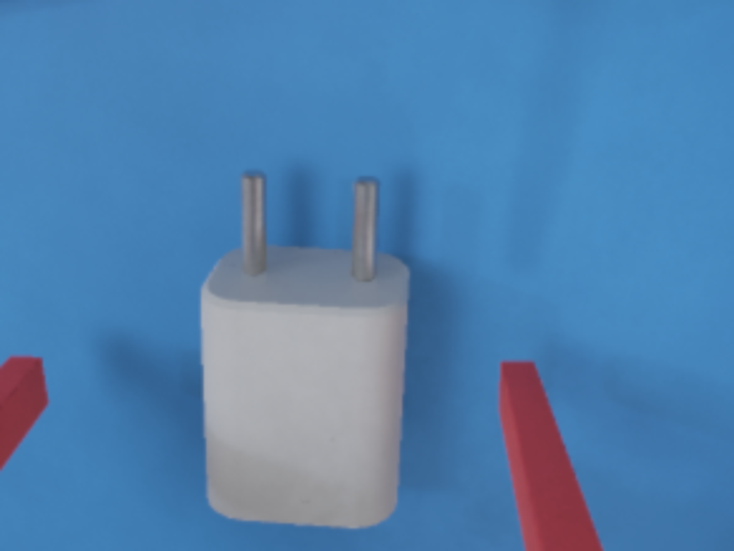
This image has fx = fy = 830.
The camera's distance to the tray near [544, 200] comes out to 15.0 cm.
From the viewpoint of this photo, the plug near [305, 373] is 13.8 cm away.
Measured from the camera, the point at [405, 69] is 14.2 cm away.
